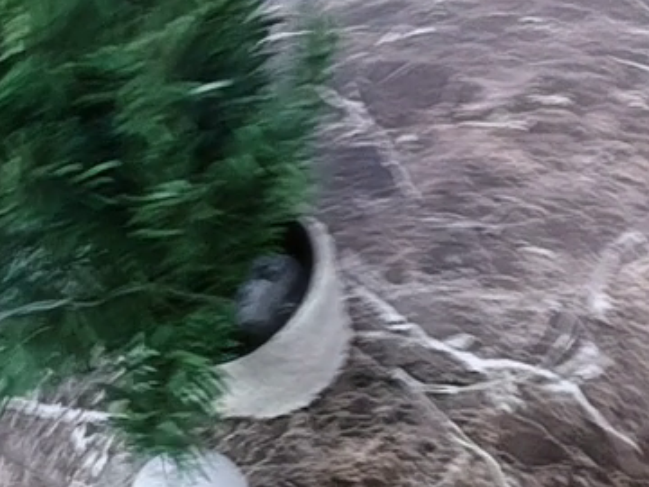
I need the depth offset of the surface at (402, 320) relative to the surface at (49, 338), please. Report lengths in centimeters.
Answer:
14.4 cm
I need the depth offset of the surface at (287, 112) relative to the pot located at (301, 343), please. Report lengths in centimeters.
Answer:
-8.1 cm
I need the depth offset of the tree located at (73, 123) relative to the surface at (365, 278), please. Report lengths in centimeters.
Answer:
-20.2 cm
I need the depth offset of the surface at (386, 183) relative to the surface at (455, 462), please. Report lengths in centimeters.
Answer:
13.5 cm
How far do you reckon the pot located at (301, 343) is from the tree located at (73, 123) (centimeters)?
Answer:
15.4 cm
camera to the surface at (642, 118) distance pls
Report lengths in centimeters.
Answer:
35.7 cm
